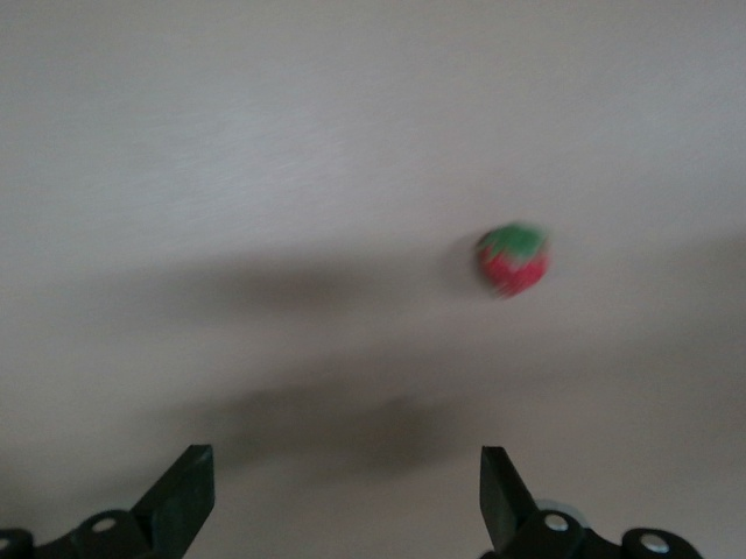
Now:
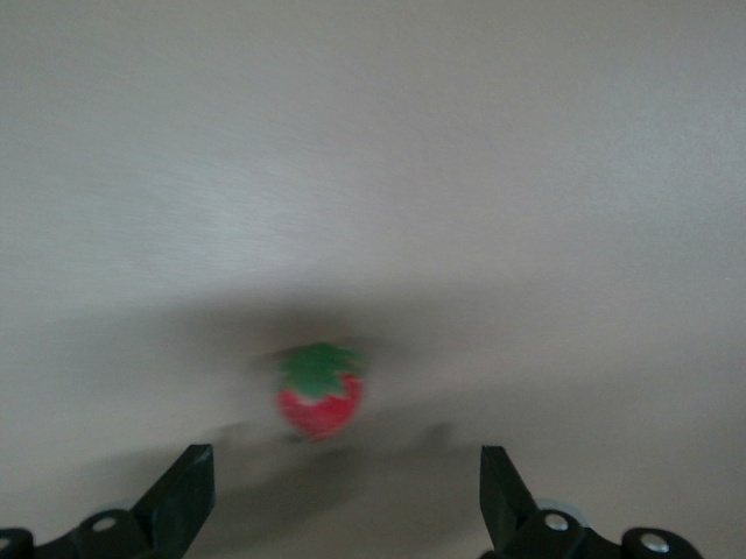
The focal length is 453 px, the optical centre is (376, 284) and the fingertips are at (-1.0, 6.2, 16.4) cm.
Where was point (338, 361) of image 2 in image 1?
[535, 237]
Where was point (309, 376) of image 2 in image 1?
[517, 243]
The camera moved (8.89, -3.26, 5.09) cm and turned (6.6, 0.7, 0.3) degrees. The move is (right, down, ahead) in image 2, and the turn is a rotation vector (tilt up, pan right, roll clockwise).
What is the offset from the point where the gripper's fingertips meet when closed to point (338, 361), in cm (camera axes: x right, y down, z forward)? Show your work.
Match in image 1: (535, 237)
Lens distortion: small
Corrected for the turn = (535, 237) rotated by (-6.6, -0.7, -0.3) degrees = (528, 289)
Shift in x = 528 − 338 = 190 px
Pixels from centre = 528 − 376 = 152 px
Depth = (focal length × move right − pixels from centre × move ahead) / shift = (453 × 8.89 − 152 × 5.09) / 190 = (4027.17 − 773.68) / 190 = 3253.49 / 190 = 17.1 cm
Right of the camera = (x − centre x) × depth / focal length = (338 − 376) × 17.1 / 453 = -1.4 cm
Down from the camera = (y − centre y) × depth / focal length = (361 − 284) × 17.1 / 453 = 2.9 cm
Offset = (right, down, depth) − fingertips = (-1.4, 2.9, 17.1) − (-1.0, 6.2, 16.4) = (-0.4, -3.3, 0.7) cm
Between the fingers? no
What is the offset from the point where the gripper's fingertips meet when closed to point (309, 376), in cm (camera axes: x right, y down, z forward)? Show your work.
Match in image 1: (517, 243)
Lens distortion: small
Corrected for the turn = (517, 243) rotated by (-6.6, -0.7, -0.3) degrees = (510, 295)
Shift in x = 510 − 309 = 201 px
Pixels from centre = 510 − 376 = 134 px
Depth = (focal length × move right − pixels from centre × move ahead) / shift = (453 × 8.89 − 134 × 5.09) / 201 = (4027.17 − 682.06) / 201 = 3345.11 / 201 = 16.6 cm
Right of the camera = (x − centre x) × depth / focal length = (309 − 376) × 16.6 / 453 = -2.5 cm
Down from the camera = (y − centre y) × depth / focal length = (376 − 284) × 16.6 / 453 = 3.4 cm
Offset = (right, down, depth) − fingertips = (-2.5, 3.4, 16.6) − (-1.0, 6.2, 16.4) = (-1.5, -2.8, 0.2) cm
Between the fingers? no
